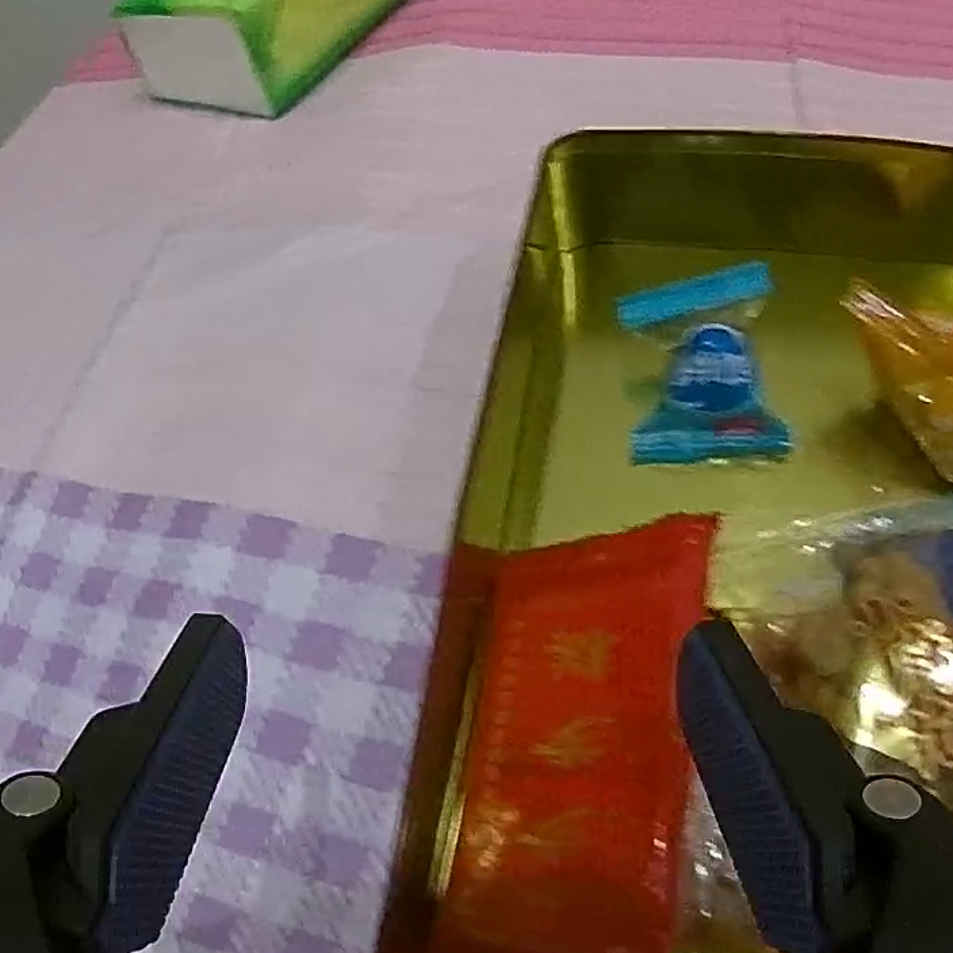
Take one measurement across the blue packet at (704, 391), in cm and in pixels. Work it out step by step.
Physical span ~ 5.2 cm
Opposite edges: (694, 278), (711, 460)
Span in pixels = sqrt((711 - 694)**2 + (460 - 278)**2) = 183 px
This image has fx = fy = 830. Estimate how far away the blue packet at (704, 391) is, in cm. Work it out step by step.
Depth = focal length * physical span / span in pixels = 830 * 5.2 / 183 = 23.6 cm
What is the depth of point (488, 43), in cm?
37.3
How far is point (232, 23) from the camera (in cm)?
33.0
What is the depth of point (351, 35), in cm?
38.5
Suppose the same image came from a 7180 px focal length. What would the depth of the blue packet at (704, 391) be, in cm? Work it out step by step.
Depth = focal length * physical span / span in pixels = 7180 * 5.2 / 183 = 204.0 cm
